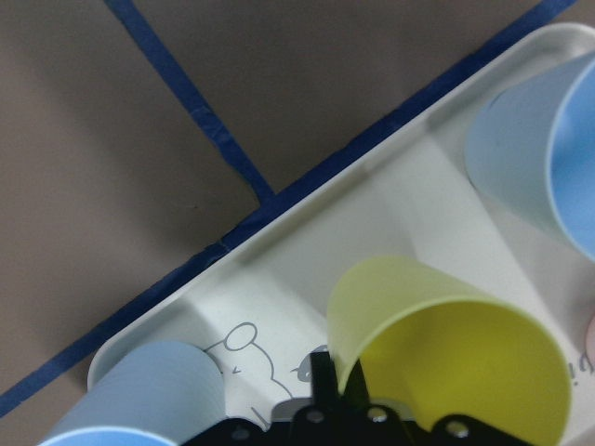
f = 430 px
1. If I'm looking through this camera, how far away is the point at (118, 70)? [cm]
19.4 centimeters
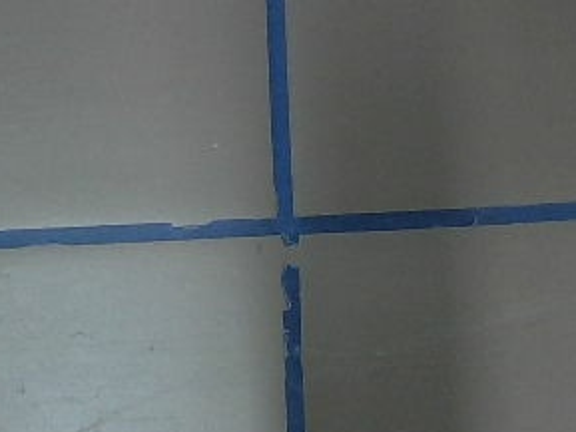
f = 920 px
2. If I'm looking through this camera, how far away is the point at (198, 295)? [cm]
50.6 centimeters
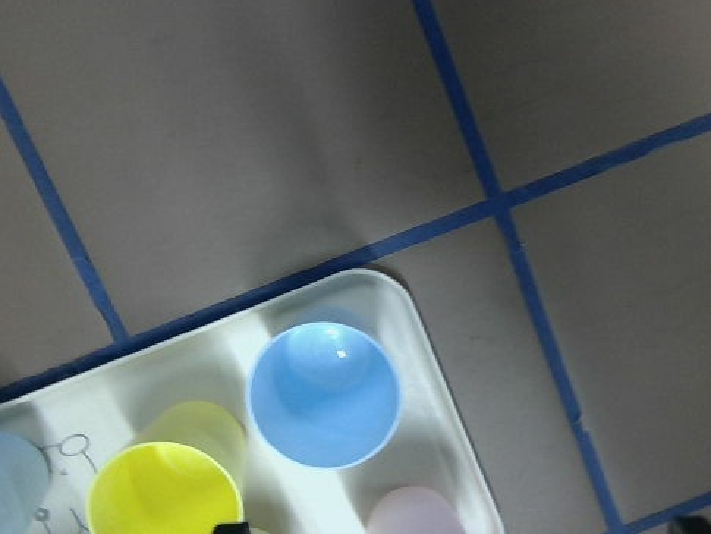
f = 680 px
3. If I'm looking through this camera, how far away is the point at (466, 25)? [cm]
38.9 centimeters
